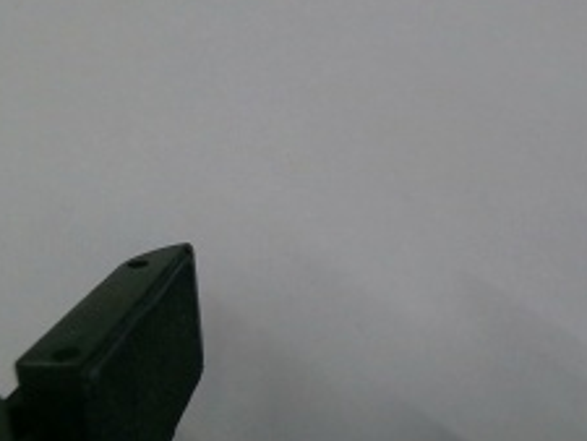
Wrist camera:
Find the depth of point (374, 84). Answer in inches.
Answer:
7.6 in
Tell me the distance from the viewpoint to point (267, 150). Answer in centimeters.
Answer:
16.6 cm
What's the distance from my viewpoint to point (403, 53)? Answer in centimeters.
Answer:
20.6 cm
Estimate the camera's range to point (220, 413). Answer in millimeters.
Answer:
119 mm
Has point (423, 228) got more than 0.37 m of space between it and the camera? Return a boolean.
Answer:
False
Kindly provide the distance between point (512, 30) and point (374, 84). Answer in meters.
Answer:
0.081 m
